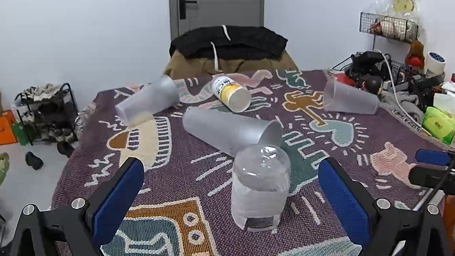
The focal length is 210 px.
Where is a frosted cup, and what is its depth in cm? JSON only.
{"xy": [228, 131], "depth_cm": 32.8}
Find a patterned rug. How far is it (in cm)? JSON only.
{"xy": [177, 246], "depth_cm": 19.8}
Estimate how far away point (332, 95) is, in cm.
47.8
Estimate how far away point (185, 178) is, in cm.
30.7
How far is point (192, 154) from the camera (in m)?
0.362
